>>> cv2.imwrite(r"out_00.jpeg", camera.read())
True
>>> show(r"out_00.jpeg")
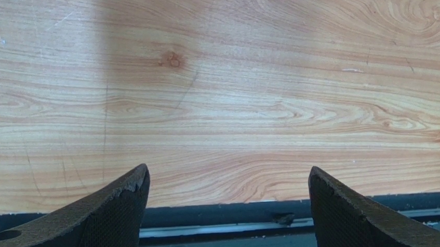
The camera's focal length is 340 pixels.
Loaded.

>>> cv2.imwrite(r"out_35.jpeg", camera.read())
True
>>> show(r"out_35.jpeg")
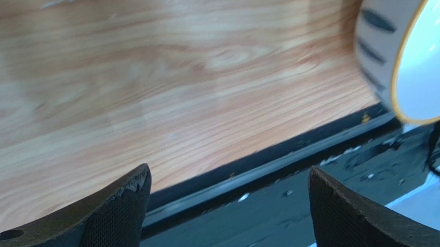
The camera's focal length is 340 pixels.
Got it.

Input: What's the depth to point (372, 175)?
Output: 31.4 cm
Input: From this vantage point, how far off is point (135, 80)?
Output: 15.7 cm
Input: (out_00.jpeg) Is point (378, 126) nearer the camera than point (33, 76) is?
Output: Nope
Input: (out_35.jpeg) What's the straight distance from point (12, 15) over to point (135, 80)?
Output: 5.3 cm
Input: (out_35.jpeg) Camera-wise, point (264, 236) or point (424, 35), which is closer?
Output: Point (424, 35)
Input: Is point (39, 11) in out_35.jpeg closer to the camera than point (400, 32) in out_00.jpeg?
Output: Yep
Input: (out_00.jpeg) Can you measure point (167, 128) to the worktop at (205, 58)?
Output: 5.6 cm
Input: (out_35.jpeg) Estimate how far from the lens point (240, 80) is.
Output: 18.4 cm
